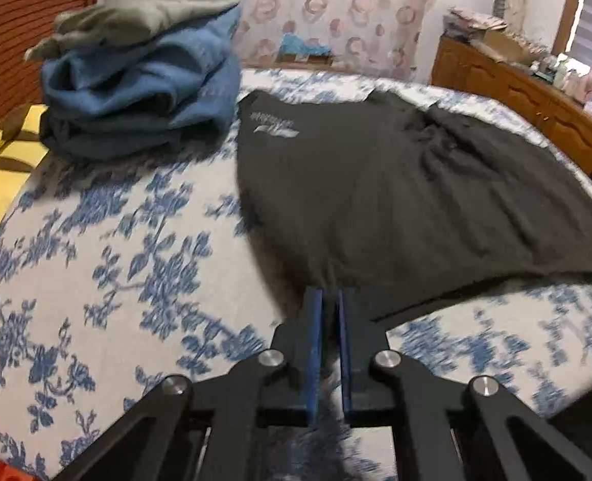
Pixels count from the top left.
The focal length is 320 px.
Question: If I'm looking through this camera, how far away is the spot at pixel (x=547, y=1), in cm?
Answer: The depth is 106.6 cm.

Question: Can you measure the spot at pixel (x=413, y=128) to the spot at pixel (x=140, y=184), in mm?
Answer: About 261 mm.

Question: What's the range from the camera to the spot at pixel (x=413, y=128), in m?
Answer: Its depth is about 0.291 m.

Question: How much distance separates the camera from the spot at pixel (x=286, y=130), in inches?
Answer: Somewhere near 10.6 in.

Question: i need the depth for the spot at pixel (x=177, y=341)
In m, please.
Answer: It's roughly 0.136 m from the lens.

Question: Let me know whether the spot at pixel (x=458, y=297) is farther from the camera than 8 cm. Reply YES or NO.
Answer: YES

